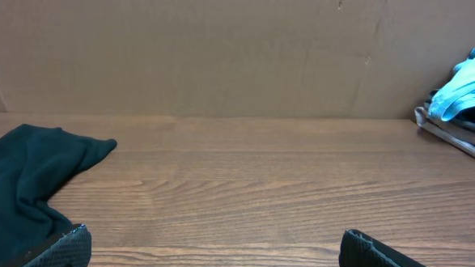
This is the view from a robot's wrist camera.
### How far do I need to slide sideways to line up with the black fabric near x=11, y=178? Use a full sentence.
With respect to the gripper tips, the lateral displacement of the black fabric near x=11, y=178 is 0.283 meters to the left.

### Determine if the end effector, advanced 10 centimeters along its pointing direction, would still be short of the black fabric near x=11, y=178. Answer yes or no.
Yes.

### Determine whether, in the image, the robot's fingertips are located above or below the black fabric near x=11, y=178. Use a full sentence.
The robot's fingertips appear below the black fabric near x=11, y=178 in the image.

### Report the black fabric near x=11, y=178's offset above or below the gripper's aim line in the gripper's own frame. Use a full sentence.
The TCP, moving up or down in gripper coordinates to center on the black fabric near x=11, y=178, needs to go 0.126 meters down.

